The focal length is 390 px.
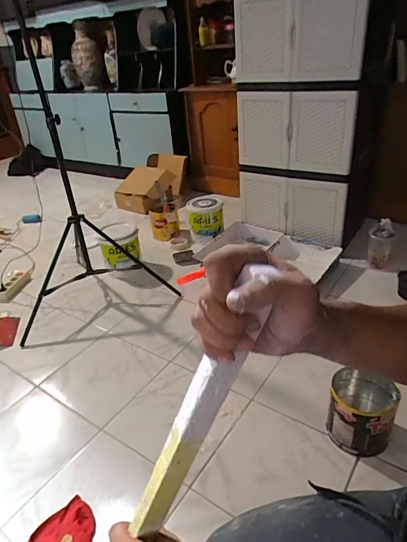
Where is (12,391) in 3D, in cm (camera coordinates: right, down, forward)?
(-61.0, 38.6, 124.0)

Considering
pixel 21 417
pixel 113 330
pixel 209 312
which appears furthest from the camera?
pixel 113 330

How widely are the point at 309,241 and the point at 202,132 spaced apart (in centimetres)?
106.1

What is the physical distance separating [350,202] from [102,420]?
4.846 feet

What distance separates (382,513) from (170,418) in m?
0.62

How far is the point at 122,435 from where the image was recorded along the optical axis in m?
1.02

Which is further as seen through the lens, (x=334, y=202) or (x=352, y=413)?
(x=334, y=202)

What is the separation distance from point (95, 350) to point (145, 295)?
13.67 inches

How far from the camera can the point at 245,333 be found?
1.018 feet

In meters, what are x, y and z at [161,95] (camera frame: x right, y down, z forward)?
(-0.284, -1.192, 2.635)

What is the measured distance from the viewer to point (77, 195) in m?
2.69

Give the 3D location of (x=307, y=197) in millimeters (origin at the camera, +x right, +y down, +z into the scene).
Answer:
(472, -336, 1761)

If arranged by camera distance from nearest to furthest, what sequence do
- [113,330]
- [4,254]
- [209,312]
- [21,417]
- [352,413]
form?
1. [209,312]
2. [352,413]
3. [21,417]
4. [113,330]
5. [4,254]

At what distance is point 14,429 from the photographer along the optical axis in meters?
1.09

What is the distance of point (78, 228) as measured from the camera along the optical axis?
150.5 cm

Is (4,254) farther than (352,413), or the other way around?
(4,254)

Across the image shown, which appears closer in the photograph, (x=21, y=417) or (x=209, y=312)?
(x=209, y=312)

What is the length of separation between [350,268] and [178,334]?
827 mm

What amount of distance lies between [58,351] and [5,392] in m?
0.20

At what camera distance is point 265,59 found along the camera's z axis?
1678mm

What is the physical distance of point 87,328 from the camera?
1.45 metres

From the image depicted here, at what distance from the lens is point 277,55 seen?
1.67 m

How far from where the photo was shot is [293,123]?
1.66m
